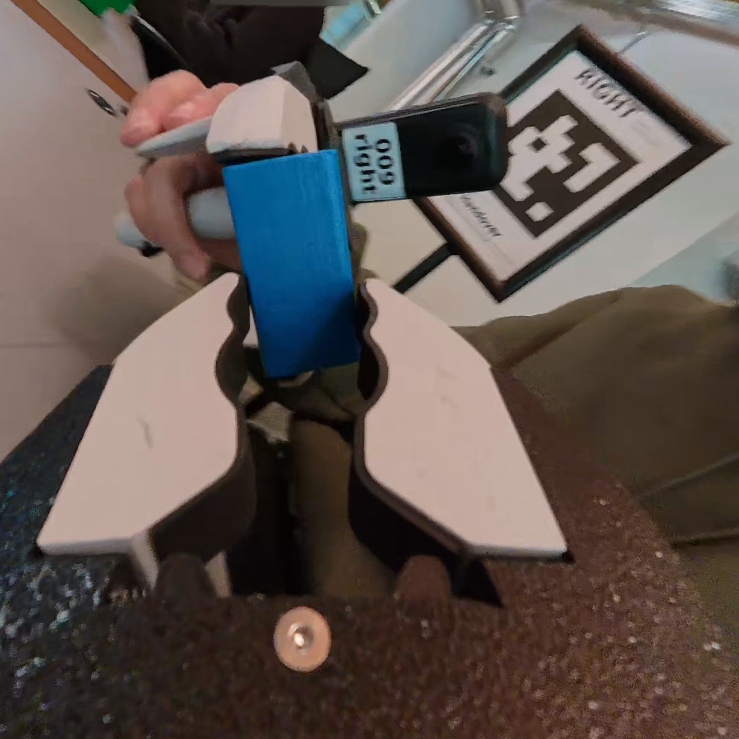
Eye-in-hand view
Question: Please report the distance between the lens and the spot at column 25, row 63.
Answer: 33.7 centimeters

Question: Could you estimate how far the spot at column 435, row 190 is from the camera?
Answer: 23.8 centimeters

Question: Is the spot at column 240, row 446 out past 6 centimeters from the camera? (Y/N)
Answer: Y

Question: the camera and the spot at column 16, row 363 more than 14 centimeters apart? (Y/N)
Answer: Y

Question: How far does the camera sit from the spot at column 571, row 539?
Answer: 7.0 centimeters

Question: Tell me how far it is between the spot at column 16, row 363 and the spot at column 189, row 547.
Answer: 16.4 centimeters

